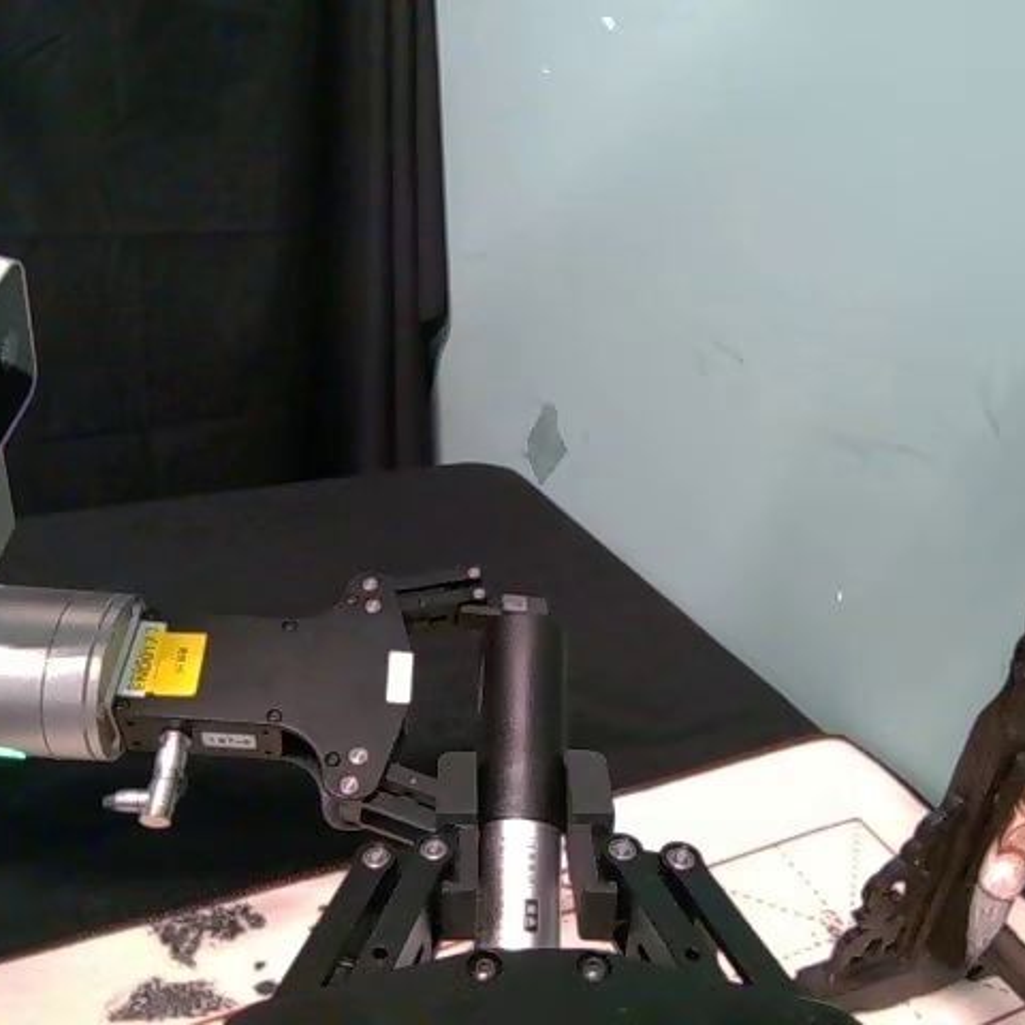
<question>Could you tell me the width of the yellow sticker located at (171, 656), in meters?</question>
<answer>0.022 meters.</answer>
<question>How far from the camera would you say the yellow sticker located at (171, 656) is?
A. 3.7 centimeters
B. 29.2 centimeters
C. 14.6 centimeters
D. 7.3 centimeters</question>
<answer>B</answer>
